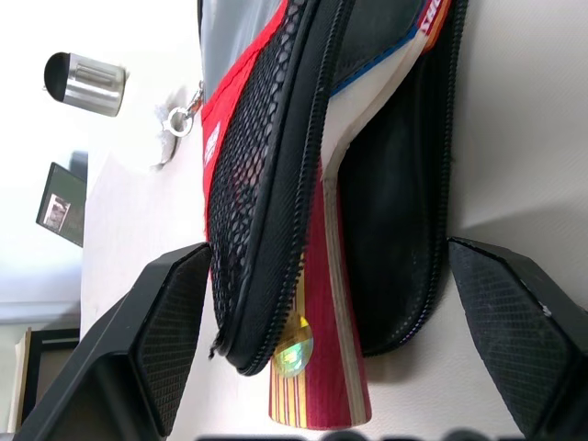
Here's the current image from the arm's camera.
Query: What is the distance between the camera and the handle at (x=316, y=368)?
Result: 99 millimetres
Query: which is nearer, pixel (x=559, y=359) or pixel (x=321, y=291)
Result: pixel (x=559, y=359)
Query: Please tell me the depth of pixel (x=158, y=416) as seen from the camera.
Result: 68 millimetres
